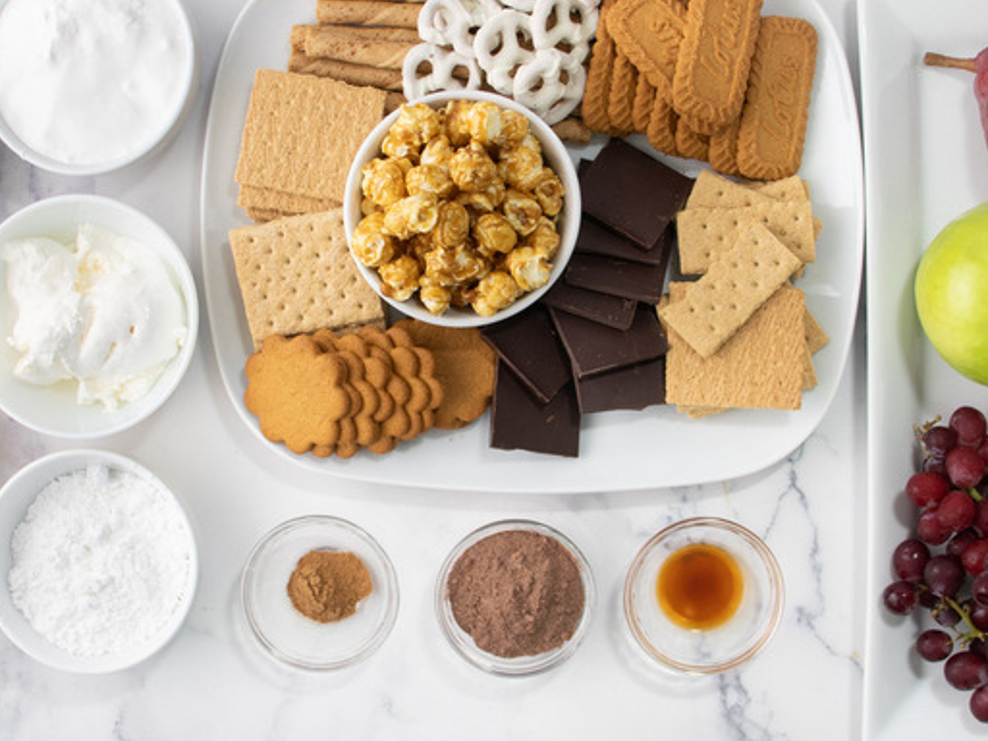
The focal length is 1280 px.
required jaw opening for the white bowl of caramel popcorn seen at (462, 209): 10 centimetres
